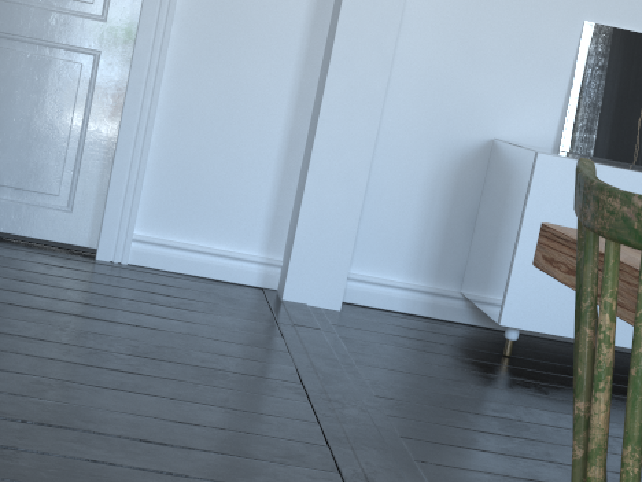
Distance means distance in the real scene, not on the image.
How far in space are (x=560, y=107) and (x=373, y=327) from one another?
1.16 m

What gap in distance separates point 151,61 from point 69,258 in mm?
797

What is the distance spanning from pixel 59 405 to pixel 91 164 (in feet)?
6.39

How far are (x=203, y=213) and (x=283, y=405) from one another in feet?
5.22

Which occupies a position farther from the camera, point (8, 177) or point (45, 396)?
point (8, 177)

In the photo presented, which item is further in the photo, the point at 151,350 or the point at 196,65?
the point at 196,65

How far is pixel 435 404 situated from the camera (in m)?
3.49

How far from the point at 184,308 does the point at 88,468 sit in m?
1.64

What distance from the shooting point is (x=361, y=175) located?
14.6 ft

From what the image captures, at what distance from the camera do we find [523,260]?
4.22 meters

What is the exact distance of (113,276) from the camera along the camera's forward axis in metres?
4.30

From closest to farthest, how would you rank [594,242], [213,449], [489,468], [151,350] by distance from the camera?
[594,242] → [213,449] → [489,468] → [151,350]

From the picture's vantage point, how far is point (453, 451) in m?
3.07

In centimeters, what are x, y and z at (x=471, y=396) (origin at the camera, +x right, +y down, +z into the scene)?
(45, 46, 367)

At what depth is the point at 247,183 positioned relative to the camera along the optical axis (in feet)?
15.1

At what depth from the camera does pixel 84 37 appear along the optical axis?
4.48m

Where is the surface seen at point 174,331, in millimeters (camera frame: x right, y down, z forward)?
(-447, 276, 3682)

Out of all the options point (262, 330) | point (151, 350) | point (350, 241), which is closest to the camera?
point (151, 350)

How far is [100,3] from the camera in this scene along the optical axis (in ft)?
14.7

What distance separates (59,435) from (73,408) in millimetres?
201

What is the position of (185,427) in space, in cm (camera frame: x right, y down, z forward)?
(-31, 43, 280)

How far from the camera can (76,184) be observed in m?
4.58

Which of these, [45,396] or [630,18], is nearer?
[45,396]
